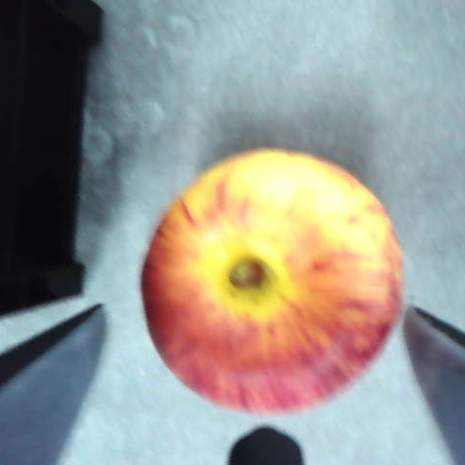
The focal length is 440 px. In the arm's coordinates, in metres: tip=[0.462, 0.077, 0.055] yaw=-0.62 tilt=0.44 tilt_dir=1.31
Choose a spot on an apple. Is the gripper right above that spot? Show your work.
Apple: at (271, 278)
Spot straight below the gripper: (259, 315)
Error right in the image ~ 0.007 m
Error up in the image ~ 0.014 m
Image right, in the arm's axes = (cos(yaw), sin(yaw)) = (cos(-0.62), sin(-0.62)) = (0.814, -0.581)
Image up, in the arm's axes = (-sin(yaw), cos(yaw)) = (0.581, 0.814)
Move = error right * image right + error up * image up = 0.007 * (0.814, -0.581) + 0.014 * (0.581, 0.814) = (0.014, 0.007) m
New position = tip + move = (0.462, 0.077) + (0.014, 0.007) = (0.476, 0.084) m
Length of the move = sqrt(0.014**2 + 0.007**2) = 0.016 m
Lined up (within 0.02 m)? 0.016 < 0.02, so yes
